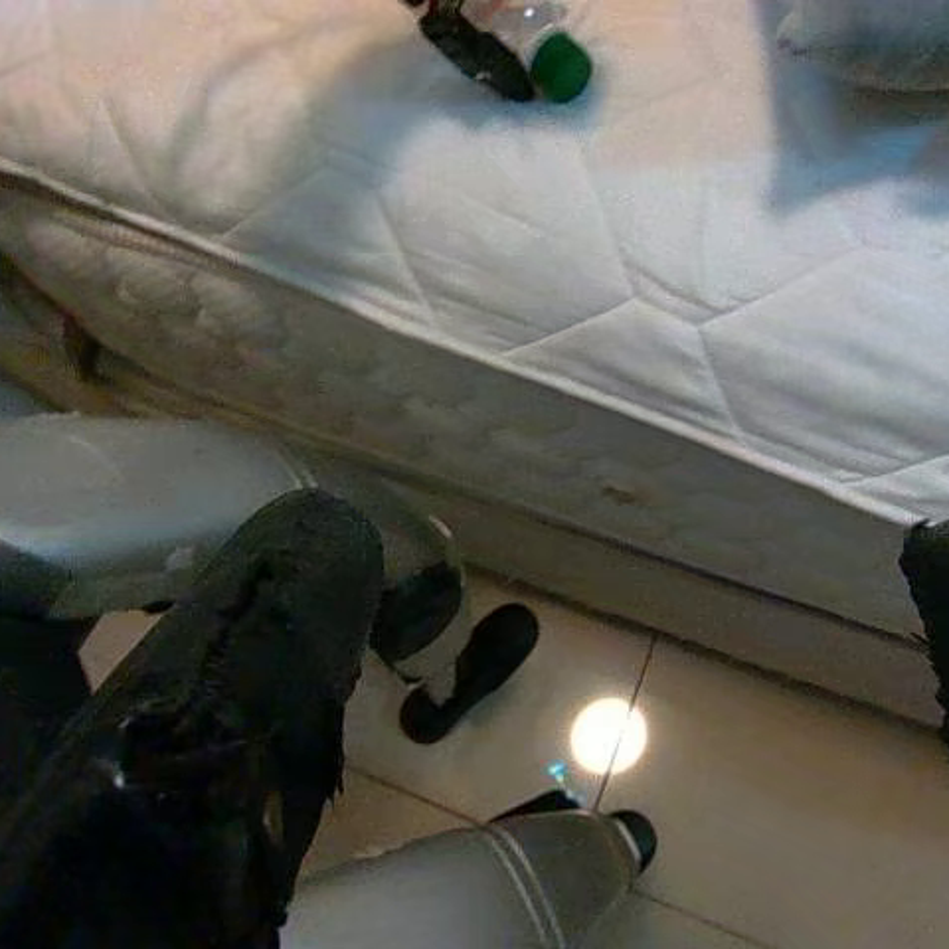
| the green cap at column 558, row 68 real width | 2.8 cm |
| range the pillow cloth at column 884, row 44 to the white mattress at column 720, row 315 | 13.1 cm |
